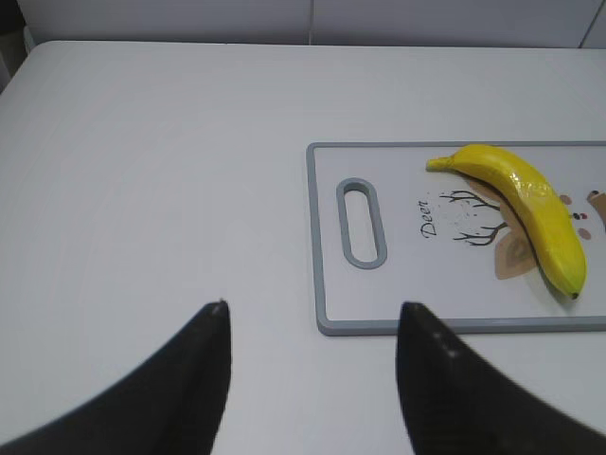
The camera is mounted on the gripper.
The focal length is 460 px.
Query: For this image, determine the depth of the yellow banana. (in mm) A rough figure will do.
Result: Its depth is about 407 millimeters.
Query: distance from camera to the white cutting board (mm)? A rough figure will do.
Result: Estimated at 425 millimeters.
